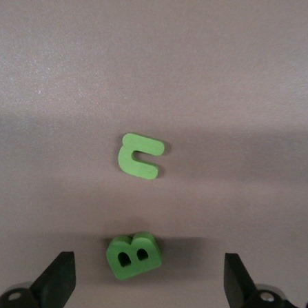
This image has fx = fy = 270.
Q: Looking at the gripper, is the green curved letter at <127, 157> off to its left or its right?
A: left
